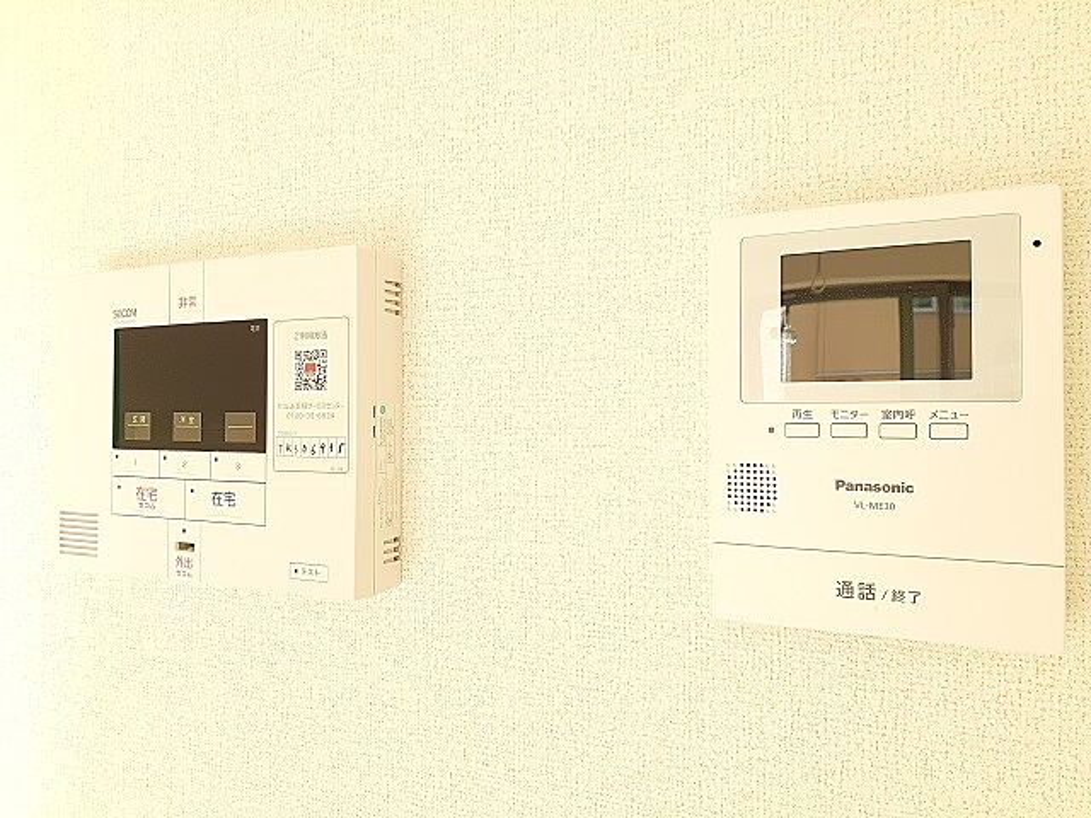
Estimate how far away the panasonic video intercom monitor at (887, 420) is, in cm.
34.8
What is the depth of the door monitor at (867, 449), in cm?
34.8
